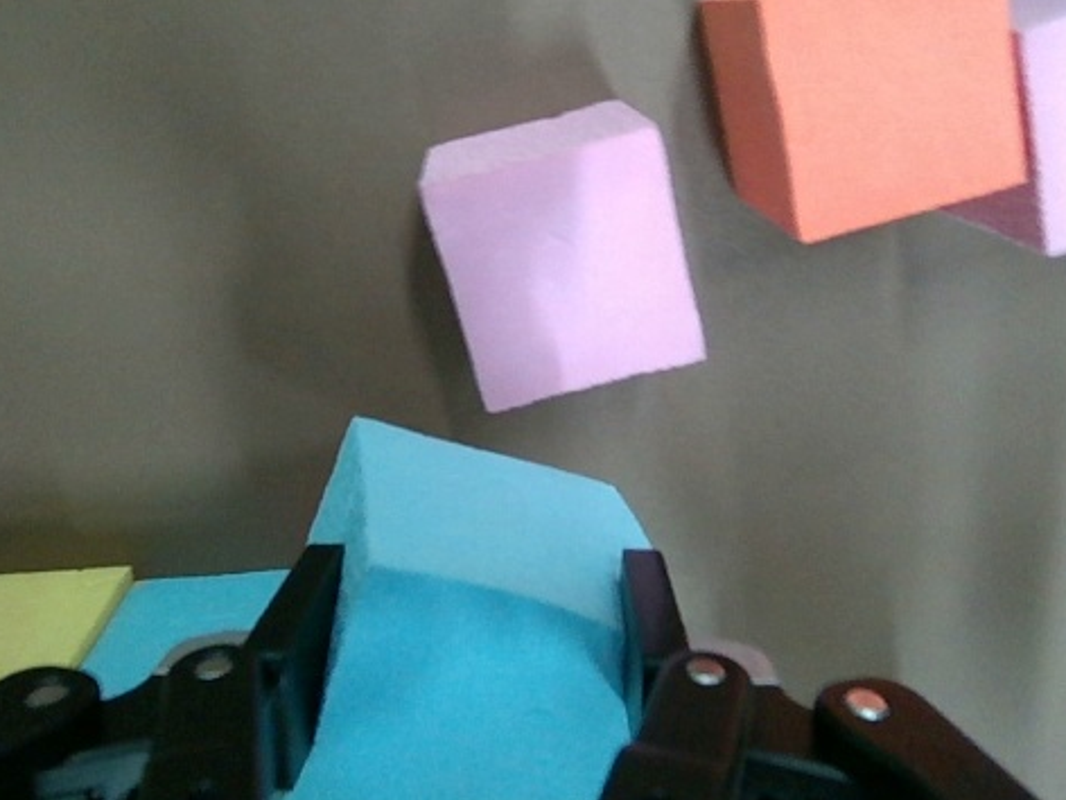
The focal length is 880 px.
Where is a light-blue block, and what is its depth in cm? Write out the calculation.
Location: (473, 694)
Endpoints: (337, 622), (619, 654)
Span in pixels = sqrt((619 - 337)^2 + (654 - 622)^2) = 284 px
True span: about 4.4 cm
Distance = focal length * true span / span in pixels = 880 * 4.4 / 284 = 13.6 cm
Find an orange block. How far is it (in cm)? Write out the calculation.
Location: (863, 73)
Endpoints: (723, 119), (1013, 59)
Span in pixels = sqrt((1013 - 723)^2 + (119 - 59)^2) = 296 px
True span: about 7.6 cm
Distance = focal length * true span / span in pixels = 880 * 7.6 / 296 = 22.6 cm
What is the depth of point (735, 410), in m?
0.300
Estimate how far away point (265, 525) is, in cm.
30.0
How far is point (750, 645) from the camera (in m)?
0.328
